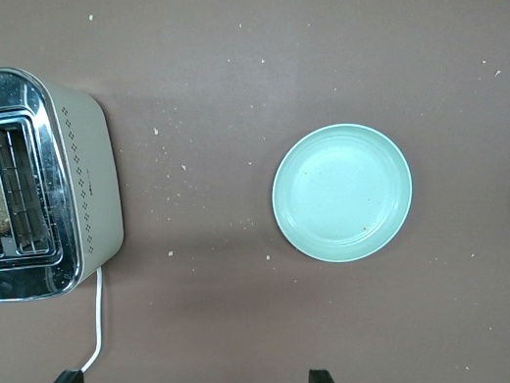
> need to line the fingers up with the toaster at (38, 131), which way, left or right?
I'd say left.
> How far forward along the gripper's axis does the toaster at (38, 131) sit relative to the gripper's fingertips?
Close to 234 mm.
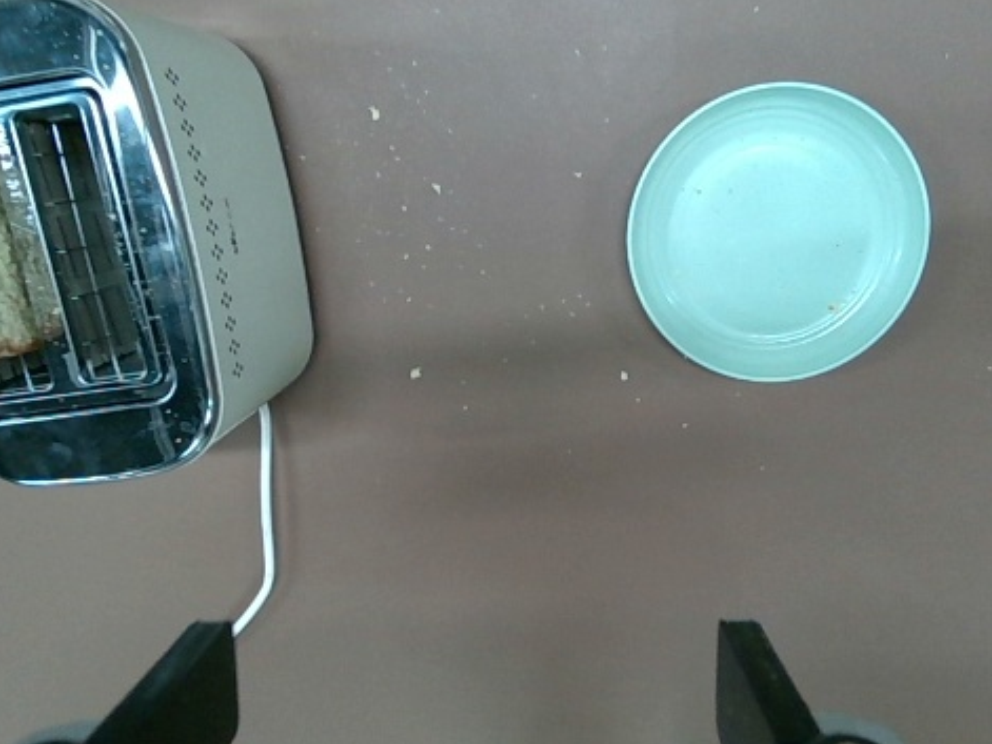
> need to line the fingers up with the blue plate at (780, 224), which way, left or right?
I'd say right.
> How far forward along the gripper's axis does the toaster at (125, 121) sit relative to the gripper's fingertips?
Close to 239 mm.
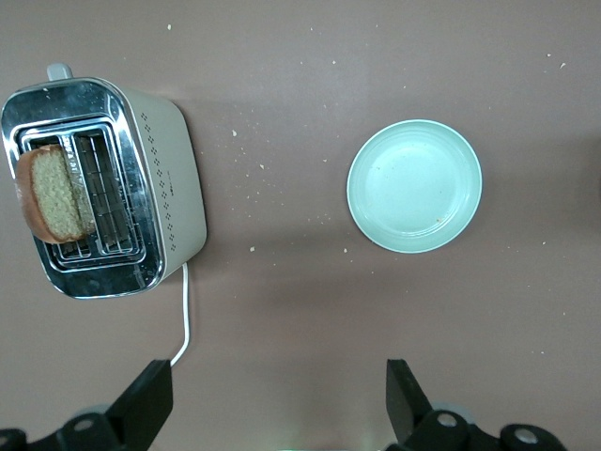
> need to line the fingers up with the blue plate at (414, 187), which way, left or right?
I'd say right.
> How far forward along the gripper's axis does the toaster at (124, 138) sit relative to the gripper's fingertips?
Close to 238 mm.
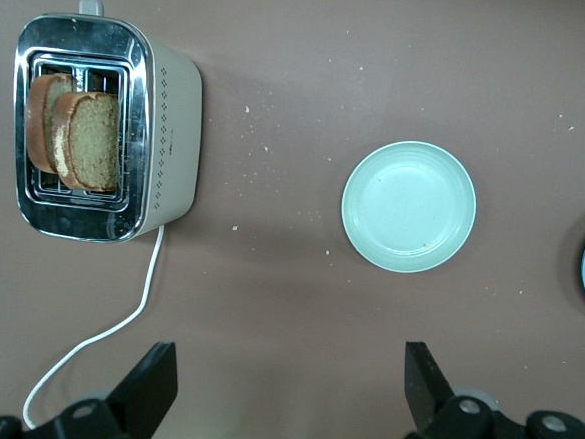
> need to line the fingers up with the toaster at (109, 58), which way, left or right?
I'd say left.
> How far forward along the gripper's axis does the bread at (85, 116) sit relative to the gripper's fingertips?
Close to 242 mm.
